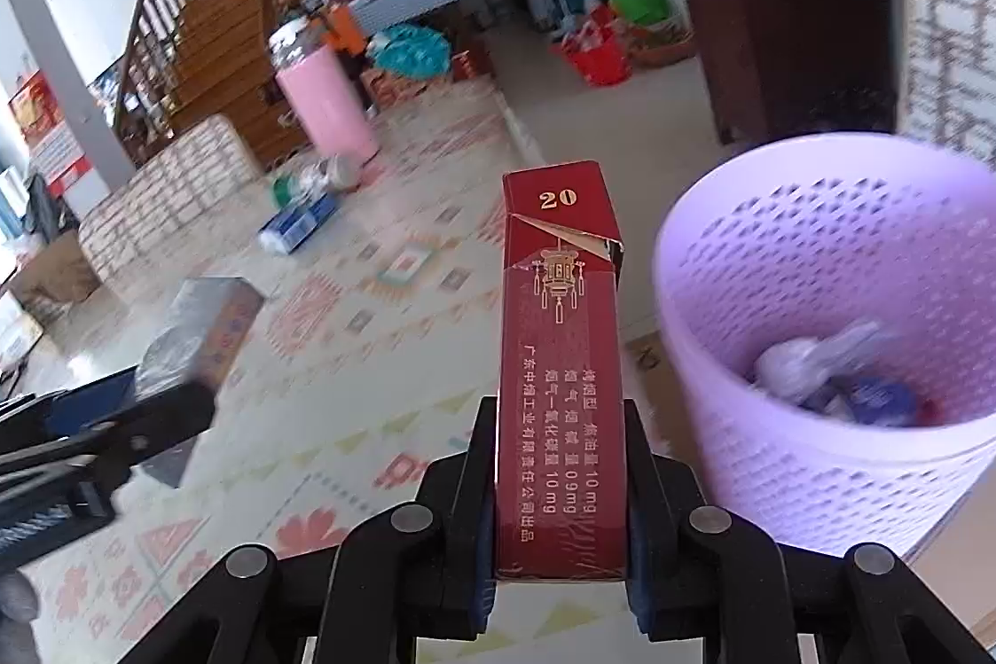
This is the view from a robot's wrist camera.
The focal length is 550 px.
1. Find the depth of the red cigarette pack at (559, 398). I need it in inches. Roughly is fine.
4 inches
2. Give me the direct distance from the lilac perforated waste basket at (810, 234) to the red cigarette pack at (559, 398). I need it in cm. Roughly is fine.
29 centimeters
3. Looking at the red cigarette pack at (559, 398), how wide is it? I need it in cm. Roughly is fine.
2 centimeters
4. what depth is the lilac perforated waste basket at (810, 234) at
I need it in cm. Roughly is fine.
33 centimeters
